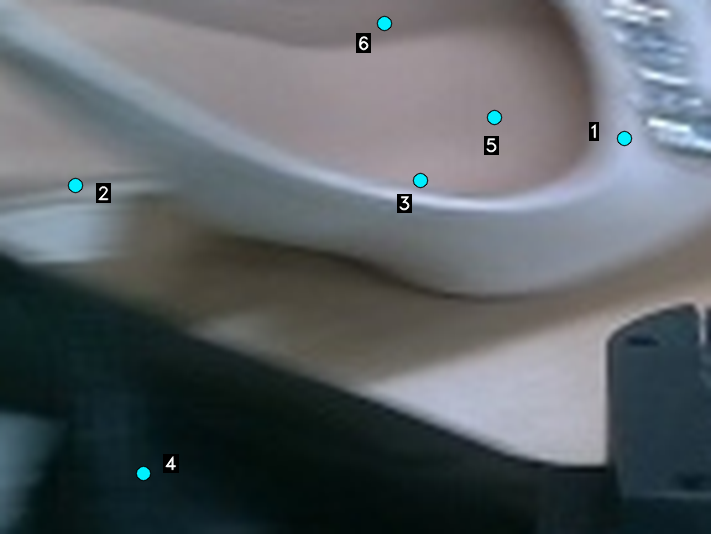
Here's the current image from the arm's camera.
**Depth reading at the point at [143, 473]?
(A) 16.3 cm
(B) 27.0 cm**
(A)

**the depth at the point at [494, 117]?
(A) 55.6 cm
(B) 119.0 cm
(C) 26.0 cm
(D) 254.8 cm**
(C)

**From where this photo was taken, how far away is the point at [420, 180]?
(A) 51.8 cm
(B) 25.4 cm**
(B)

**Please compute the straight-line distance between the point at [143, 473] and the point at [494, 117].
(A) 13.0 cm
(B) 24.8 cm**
(A)

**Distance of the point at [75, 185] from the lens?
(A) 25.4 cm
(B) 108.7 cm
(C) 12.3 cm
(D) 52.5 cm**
(A)

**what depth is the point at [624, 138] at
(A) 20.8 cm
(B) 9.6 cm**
(A)

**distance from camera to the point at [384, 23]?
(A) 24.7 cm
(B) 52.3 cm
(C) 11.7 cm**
(A)

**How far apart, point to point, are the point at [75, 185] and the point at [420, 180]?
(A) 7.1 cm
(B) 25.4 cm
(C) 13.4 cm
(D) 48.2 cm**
(A)

